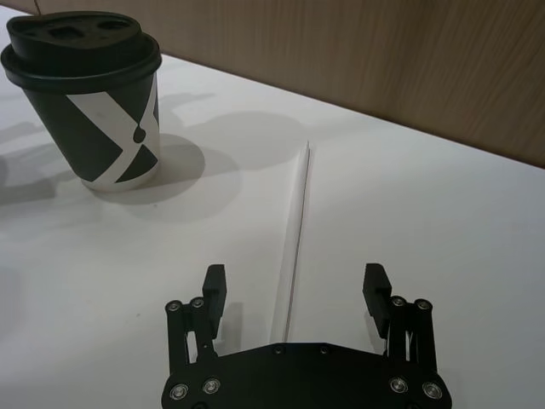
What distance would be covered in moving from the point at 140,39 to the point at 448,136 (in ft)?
0.927

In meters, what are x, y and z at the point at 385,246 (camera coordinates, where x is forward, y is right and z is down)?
(0.229, 0.078, 0.029)

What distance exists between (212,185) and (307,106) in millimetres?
155

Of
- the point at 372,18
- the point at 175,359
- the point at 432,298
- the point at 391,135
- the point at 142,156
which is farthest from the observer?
the point at 391,135

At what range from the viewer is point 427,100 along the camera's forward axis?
0.312 meters

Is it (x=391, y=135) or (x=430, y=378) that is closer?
(x=430, y=378)

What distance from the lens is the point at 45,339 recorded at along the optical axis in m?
0.171

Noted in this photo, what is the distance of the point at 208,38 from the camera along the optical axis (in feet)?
1.253

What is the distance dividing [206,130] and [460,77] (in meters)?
0.228

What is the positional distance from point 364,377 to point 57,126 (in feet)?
0.685

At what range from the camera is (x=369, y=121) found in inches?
13.27

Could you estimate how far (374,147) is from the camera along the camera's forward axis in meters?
0.306

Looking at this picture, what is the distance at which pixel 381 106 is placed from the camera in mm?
337

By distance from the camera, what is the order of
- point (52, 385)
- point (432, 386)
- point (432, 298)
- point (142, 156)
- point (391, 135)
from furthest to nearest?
point (391, 135)
point (142, 156)
point (432, 298)
point (52, 385)
point (432, 386)

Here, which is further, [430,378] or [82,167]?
[82,167]

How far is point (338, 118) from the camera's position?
340mm

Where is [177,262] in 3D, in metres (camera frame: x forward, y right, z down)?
(0.209, -0.058, 0.036)

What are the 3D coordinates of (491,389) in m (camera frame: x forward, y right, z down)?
(0.170, 0.113, 0.095)

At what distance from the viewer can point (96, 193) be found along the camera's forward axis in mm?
244

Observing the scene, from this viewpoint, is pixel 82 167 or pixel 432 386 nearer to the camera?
pixel 432 386

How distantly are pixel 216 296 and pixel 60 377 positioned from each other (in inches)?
3.34

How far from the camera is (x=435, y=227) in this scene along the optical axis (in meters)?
0.245

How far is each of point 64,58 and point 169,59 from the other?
263 millimetres
